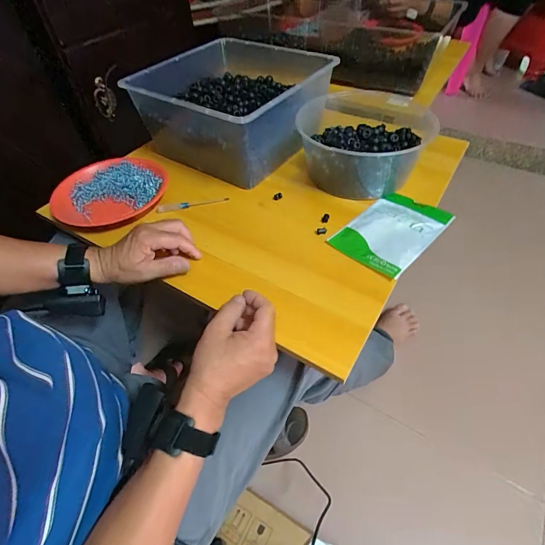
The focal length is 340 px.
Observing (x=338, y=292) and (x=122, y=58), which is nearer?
(x=338, y=292)

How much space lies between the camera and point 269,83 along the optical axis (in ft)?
2.44

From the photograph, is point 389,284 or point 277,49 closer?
point 389,284

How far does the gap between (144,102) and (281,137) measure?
257 mm

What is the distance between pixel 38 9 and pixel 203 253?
0.54 metres

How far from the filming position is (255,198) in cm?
60.2

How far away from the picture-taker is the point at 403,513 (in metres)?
1.05

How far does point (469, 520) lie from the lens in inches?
40.67

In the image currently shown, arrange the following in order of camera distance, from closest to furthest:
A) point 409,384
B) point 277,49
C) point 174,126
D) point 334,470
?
point 174,126, point 277,49, point 334,470, point 409,384

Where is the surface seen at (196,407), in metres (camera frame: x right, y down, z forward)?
(-0.074, 0.133, 0.334)

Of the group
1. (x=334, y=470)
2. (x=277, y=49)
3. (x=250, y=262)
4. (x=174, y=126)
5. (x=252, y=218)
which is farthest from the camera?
(x=334, y=470)

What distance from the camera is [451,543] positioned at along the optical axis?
39.82 inches

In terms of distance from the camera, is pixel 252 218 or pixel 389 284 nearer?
pixel 389 284

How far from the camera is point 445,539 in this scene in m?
1.02

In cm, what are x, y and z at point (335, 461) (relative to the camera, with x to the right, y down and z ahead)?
(19.7, 59.1, 106.2)

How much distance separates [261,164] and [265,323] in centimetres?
35.2

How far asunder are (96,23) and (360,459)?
4.196 feet

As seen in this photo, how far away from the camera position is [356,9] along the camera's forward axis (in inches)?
53.63

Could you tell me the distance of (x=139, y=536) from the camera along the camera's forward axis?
10.92 inches

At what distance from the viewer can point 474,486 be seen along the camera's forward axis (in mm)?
1076

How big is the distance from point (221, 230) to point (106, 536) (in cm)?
40.0

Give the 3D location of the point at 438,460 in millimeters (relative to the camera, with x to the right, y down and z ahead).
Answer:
(549, 622, 1123)

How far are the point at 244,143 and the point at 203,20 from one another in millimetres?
885
